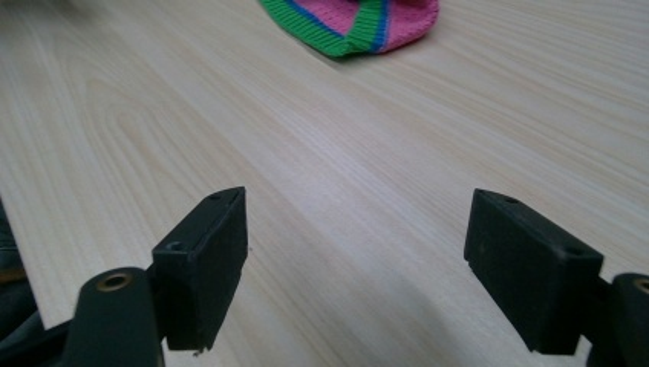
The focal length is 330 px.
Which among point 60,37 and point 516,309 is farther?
point 60,37

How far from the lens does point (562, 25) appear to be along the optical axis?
0.212m

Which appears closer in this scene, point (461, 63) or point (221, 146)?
point (221, 146)

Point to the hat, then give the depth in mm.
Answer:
[360, 23], 220 mm

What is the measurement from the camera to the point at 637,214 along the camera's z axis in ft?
0.440

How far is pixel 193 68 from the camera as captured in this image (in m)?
0.225

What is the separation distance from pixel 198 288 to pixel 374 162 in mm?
114

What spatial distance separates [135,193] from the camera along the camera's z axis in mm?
167

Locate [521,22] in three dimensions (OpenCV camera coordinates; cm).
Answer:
(13.0, -10.7, 21.8)

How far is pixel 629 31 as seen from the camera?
0.662ft

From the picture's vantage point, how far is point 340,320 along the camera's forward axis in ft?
0.401

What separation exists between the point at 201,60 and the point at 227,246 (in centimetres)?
19.0

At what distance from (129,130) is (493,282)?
0.200 meters

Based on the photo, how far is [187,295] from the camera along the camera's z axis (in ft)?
0.212

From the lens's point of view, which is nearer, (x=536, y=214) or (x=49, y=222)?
(x=536, y=214)

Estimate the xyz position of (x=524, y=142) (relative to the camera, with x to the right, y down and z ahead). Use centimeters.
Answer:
(9.7, -2.0, 16.1)

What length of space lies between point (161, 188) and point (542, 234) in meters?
0.161

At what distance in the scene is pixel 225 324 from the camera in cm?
12.6
